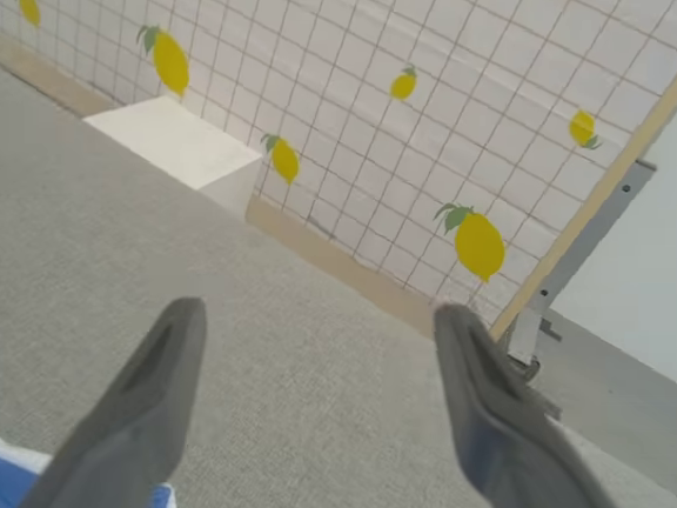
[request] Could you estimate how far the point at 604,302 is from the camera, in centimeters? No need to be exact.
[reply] 97 cm.
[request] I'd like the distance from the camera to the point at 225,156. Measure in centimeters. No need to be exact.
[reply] 91 cm.
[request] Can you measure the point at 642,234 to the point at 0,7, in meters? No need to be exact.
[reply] 1.21 m.
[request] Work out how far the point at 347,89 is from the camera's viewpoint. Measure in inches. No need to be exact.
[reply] 33 in.
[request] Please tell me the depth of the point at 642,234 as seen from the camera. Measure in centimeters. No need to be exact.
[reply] 90 cm.
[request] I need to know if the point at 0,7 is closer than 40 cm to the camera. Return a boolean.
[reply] False
